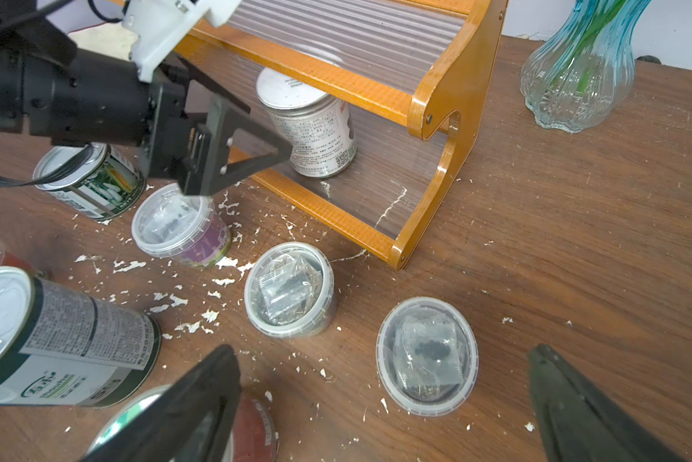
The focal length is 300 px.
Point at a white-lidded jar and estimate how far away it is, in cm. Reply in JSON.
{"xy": [306, 316], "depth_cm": 22.4}
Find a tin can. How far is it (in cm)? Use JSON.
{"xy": [38, 344], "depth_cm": 19.1}
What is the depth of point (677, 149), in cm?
35.5
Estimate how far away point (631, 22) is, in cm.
29.1
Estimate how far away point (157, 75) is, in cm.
22.0
